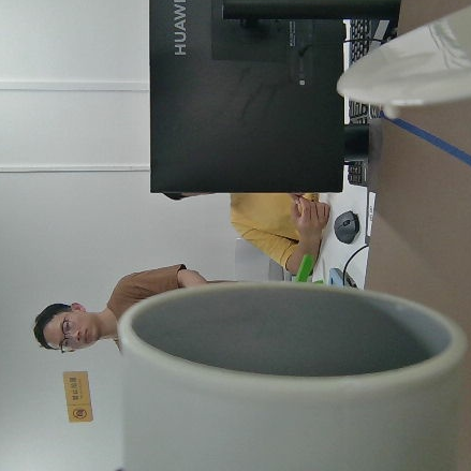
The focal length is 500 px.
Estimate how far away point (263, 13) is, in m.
0.72
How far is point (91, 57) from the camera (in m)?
2.47
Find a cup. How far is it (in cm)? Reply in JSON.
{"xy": [252, 377], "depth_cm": 9.8}
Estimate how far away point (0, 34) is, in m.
2.39
